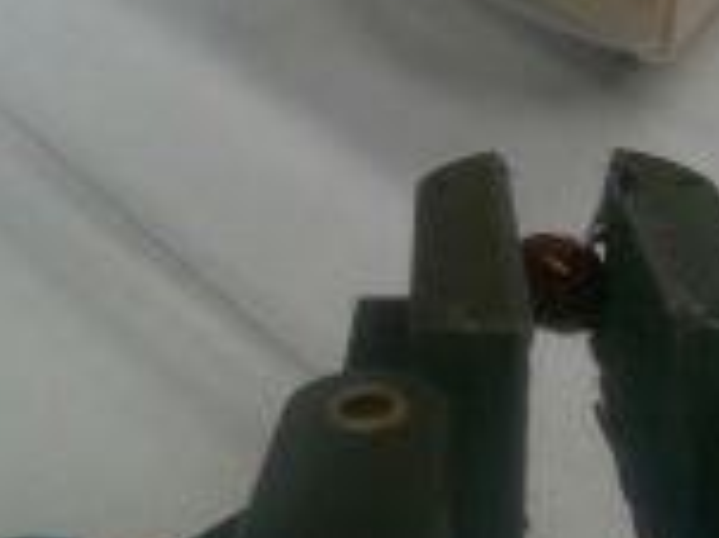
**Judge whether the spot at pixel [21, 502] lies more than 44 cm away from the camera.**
no

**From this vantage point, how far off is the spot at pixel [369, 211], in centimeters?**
23.0

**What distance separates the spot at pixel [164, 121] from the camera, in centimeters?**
25.1

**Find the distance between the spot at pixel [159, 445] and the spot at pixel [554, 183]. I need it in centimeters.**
9.9

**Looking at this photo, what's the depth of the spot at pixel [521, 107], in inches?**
9.1

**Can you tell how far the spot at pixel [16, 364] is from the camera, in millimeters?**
232

